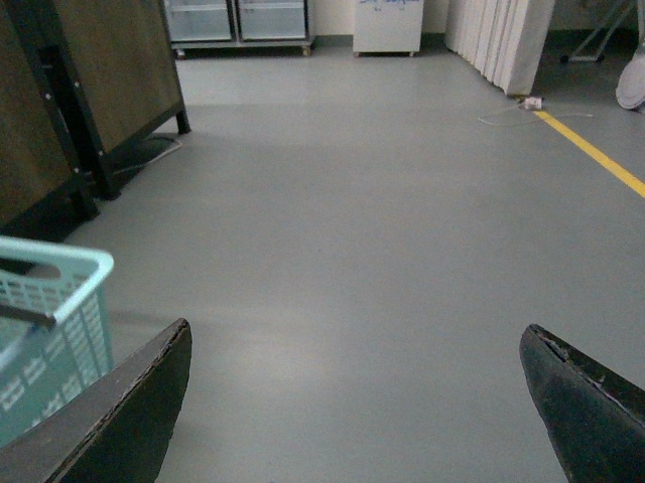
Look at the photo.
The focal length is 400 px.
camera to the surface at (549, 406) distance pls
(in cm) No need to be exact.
9 cm
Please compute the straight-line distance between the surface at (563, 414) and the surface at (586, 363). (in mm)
12 mm
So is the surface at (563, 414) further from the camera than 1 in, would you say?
Yes
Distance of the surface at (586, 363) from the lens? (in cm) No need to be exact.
8 cm
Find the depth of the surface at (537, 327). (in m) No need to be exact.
0.10 m
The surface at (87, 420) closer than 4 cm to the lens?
No
